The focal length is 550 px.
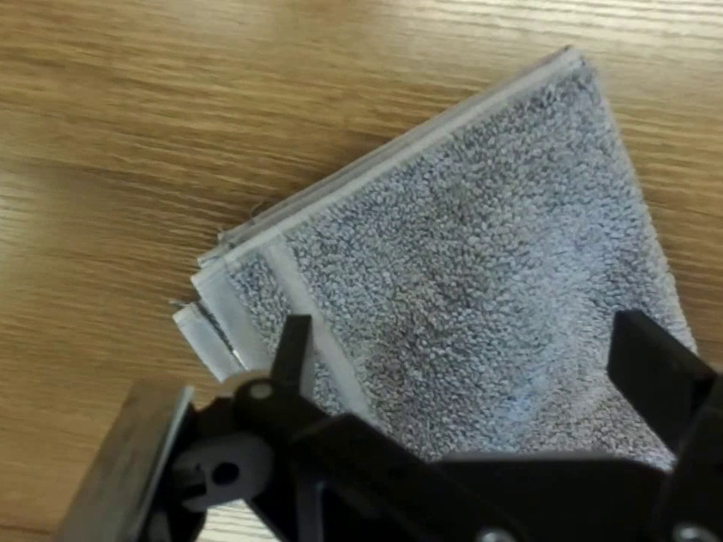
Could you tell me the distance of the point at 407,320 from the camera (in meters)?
0.227

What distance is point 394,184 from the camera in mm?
216

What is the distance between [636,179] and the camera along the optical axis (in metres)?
0.208

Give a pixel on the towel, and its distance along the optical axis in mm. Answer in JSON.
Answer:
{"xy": [477, 226], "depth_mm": 217}

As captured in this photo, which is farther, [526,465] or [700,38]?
[700,38]

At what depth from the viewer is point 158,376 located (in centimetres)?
26.3

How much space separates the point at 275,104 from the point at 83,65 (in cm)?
8.1

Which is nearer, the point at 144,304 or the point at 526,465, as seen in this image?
the point at 526,465

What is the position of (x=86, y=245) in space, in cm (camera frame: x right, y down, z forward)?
(-12.4, -1.1, 25.1)

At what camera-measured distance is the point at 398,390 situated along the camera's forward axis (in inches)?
9.14

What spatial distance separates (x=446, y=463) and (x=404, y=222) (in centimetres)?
13.0

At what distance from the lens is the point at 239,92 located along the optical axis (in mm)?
230

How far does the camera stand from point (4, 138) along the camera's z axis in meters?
0.243

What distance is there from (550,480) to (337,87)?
0.587 feet

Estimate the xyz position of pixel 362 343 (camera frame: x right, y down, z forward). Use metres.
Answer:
(0.001, 0.030, 0.229)

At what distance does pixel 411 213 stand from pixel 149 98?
12.0 centimetres

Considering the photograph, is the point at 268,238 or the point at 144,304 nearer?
the point at 268,238

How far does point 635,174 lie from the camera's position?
0.222 meters
